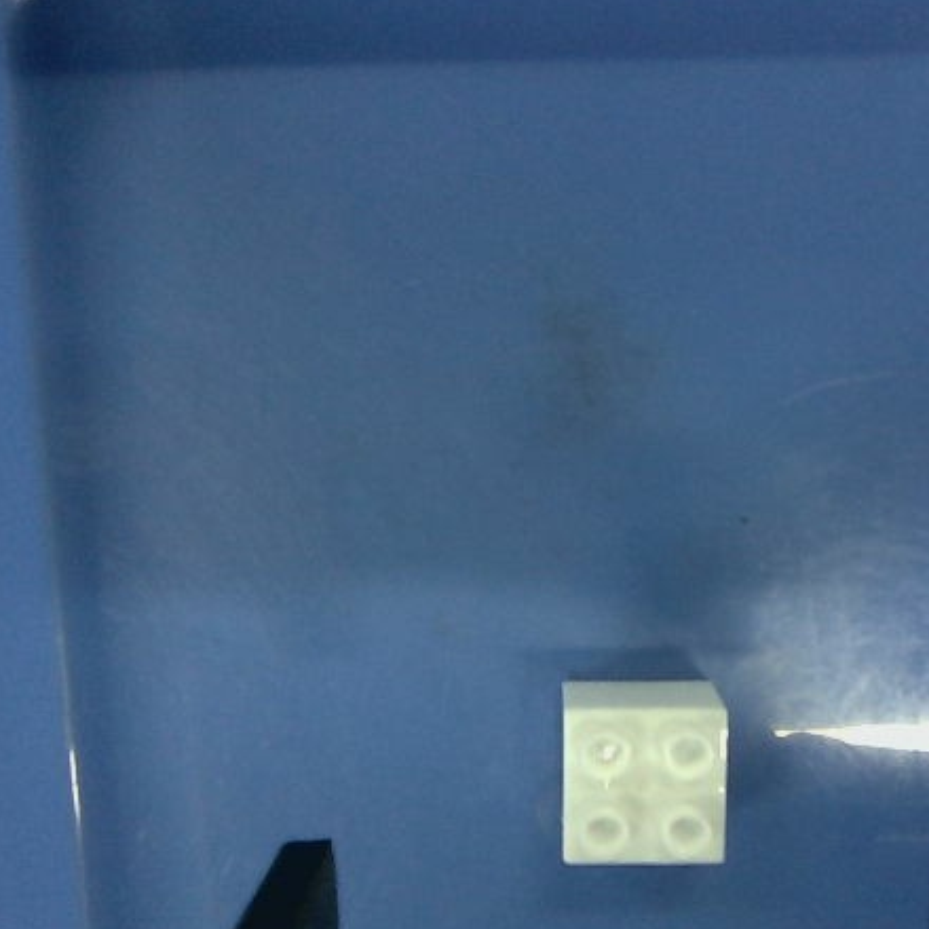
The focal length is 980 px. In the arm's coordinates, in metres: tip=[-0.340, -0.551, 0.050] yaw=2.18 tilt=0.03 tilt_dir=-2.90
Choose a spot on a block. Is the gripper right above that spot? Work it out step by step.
Block: at (645, 744)
Spot straight below the gripper: (623, 765)
Offset right in the image ≈ 0.004 m
Offset up in the image ≈ 0.004 m
Image right, in the arm's axes = (cos(yaw), sin(yaw)) = (cos(2.18), sin(2.18)) = (-0.572, 0.820)
Image up, in the arm's axes = (-sin(yaw), cos(yaw)) = (-0.820, -0.572)
Move = offset right × image right + offset up × image up = 0.004 × (-0.572, 0.820) + 0.004 × (-0.820, -0.572) = (-0.006, 0.001) m
New position = tip + move = (-0.340, -0.551) + (-0.006, 0.001) = (-0.346, -0.550) m
Length of the move = √((-0.006)² + 0.001²) = 0.006 m
Lined up (within 0.02 m)? 0.006 < 0.02, so yes
